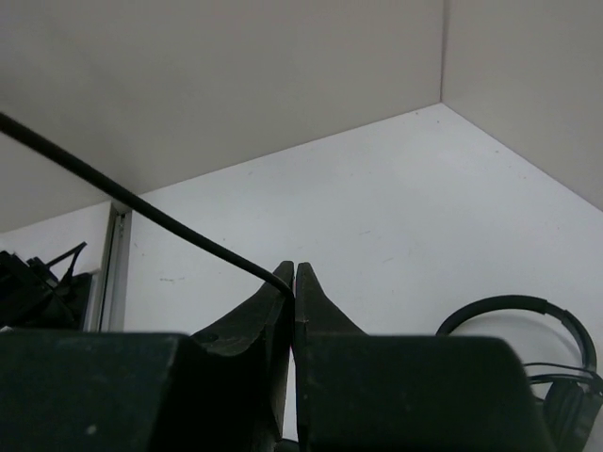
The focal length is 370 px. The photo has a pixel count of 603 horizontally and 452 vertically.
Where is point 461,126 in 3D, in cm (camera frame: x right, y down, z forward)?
(30.5, -19.5, 74.0)

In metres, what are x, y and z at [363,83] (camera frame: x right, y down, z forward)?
(0.109, -0.285, 0.752)

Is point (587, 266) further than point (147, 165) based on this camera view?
No

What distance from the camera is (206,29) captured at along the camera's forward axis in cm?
60.9

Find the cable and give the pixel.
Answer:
(188, 231)

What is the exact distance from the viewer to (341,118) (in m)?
0.78

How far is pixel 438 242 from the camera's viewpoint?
53.0 cm

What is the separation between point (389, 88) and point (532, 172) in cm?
33.1

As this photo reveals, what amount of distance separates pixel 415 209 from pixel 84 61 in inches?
22.67

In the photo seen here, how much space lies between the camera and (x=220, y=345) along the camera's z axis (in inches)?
2.70

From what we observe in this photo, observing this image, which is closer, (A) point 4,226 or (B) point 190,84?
(B) point 190,84

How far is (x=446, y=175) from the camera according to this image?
0.64 metres

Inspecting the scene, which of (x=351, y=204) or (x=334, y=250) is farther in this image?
(x=351, y=204)

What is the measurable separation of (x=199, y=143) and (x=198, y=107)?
7.1 centimetres

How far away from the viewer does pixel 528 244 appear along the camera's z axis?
504 mm

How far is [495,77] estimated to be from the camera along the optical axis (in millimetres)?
637

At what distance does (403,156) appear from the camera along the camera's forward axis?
27.43 inches

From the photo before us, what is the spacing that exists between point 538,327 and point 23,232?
2.841 feet
